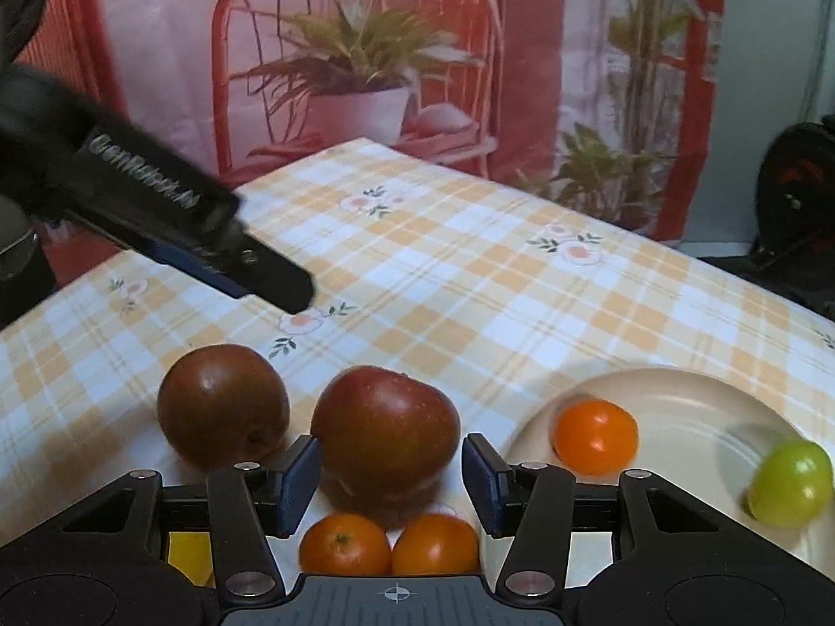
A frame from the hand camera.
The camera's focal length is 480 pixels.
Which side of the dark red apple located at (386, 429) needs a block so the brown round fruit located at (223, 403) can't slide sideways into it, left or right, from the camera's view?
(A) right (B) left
B

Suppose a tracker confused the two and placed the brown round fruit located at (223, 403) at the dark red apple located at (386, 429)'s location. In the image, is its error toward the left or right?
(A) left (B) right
B

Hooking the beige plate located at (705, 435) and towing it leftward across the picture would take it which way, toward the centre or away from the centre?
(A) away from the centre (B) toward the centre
B

